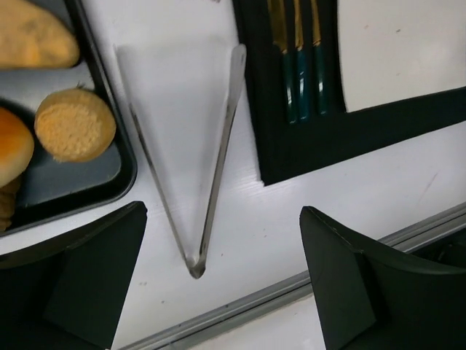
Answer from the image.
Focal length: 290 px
(1) Give the horizontal direction the bread has to move in to be centred in the image.
[A] right
[B] left
Solution: A
(2) Is the bread wider than what fits between fingers that open to 30 mm?
[A] No
[B] Yes
Solution: B
(3) What 3D move in camera directions (left/right, up/down, forward/back) takes the tray at (127, 171) to the position of the bread at (74, 125)?
[A] left: 27 mm; down: 39 mm; back: 52 mm
[B] right: 27 mm; up: 39 mm; back: 52 mm
[C] right: 27 mm; down: 39 mm; back: 52 mm
[D] left: 27 mm; up: 39 mm; back: 52 mm
Solution: D
